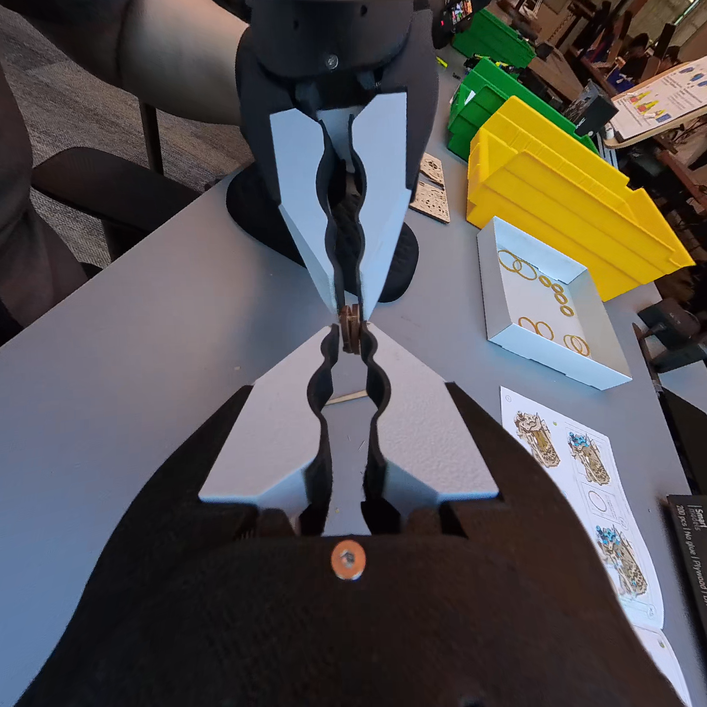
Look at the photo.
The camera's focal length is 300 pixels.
**If I'm looking through this camera, how far away is the thin wooden stick near x=346, y=398? Give it in millimeters. A rough figure will do. Tell me briefly.**
Around 214 millimeters.

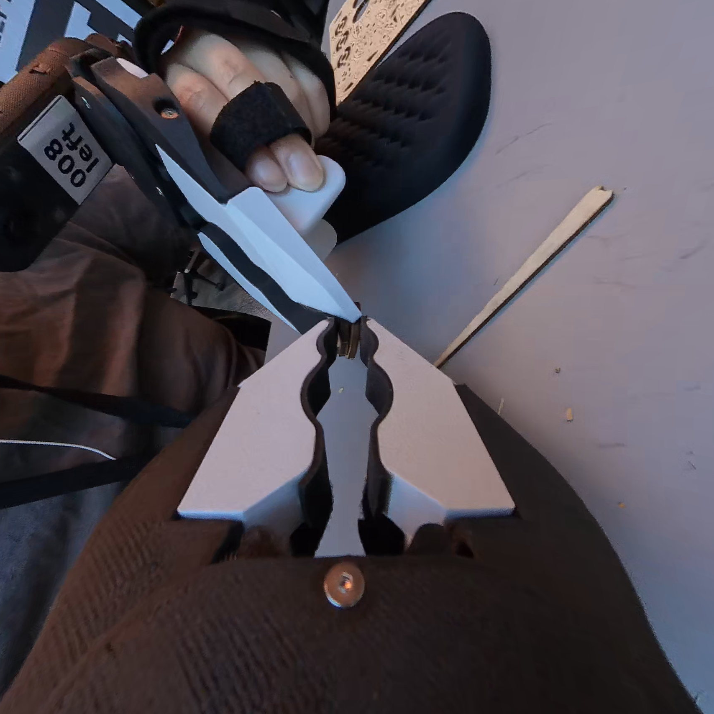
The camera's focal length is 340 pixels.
**If I'm looking through this camera, how far away is the surface at x=21, y=261? Give it in millimeters. A rough figure will do. Tell me briefly.**
Around 155 millimeters.

